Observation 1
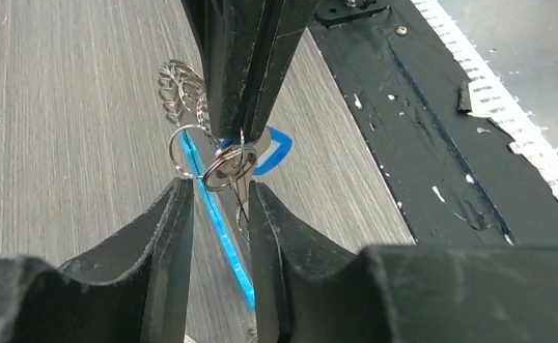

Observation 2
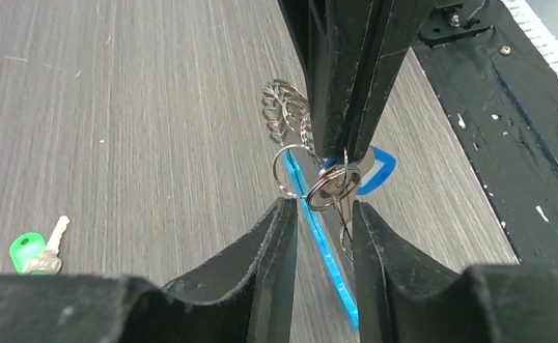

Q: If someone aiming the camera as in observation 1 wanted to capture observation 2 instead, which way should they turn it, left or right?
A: Left.
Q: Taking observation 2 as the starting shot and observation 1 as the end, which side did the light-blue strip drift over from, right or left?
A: Right.
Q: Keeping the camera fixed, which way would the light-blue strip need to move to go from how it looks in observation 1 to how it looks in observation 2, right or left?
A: Right.
